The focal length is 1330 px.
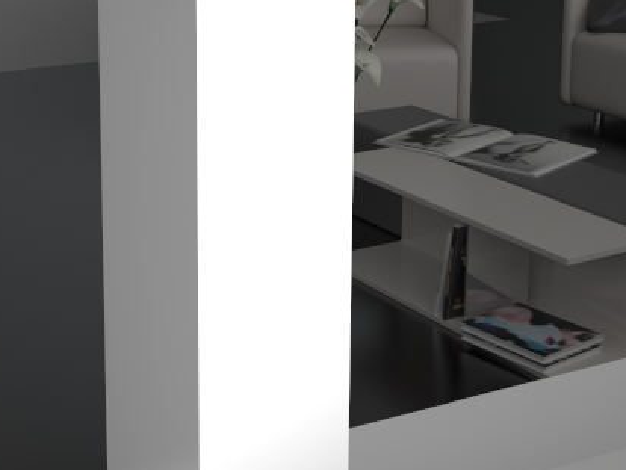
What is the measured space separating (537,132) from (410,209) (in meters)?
1.56

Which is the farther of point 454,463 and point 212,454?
point 454,463

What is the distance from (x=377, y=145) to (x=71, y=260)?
1.01 m

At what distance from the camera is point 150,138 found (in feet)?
2.02

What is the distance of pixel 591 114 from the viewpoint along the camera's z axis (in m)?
5.74

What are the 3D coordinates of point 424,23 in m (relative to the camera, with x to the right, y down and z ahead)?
(0.47, -0.90, 5.65)

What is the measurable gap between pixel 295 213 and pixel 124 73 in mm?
108

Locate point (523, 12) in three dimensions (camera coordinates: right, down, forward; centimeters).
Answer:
(129, -136, 820)

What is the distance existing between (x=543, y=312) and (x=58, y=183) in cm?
190

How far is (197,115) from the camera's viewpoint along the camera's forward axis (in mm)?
570

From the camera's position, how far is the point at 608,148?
5217 mm

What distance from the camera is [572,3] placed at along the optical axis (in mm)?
5494

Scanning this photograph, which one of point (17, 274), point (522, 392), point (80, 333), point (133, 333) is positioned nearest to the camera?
point (133, 333)

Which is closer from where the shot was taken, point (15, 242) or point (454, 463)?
point (454, 463)

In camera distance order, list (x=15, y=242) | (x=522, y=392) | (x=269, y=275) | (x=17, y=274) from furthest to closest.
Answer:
1. (x=15, y=242)
2. (x=17, y=274)
3. (x=522, y=392)
4. (x=269, y=275)

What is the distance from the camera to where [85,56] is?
6.62 m

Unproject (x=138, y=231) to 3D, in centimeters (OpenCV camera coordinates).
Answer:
(-8, 0, 64)

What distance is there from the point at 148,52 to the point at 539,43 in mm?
6855

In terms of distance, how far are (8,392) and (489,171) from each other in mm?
1468

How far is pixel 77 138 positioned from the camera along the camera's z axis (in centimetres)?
524

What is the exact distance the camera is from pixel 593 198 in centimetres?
354

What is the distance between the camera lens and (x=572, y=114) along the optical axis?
574cm

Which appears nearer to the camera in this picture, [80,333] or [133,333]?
[133,333]
